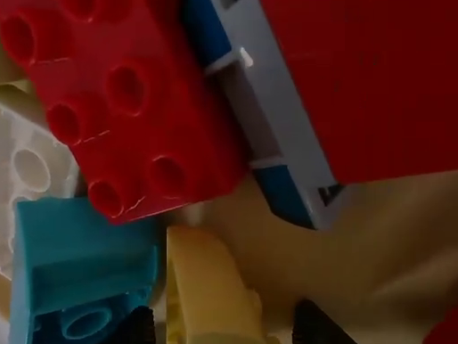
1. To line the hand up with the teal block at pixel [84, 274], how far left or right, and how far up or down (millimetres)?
Left 34 millimeters, then up 19 millimeters
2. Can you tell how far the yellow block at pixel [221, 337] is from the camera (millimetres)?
69 millimeters
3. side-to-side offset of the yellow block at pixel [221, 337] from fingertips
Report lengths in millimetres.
Left 1 millimeter
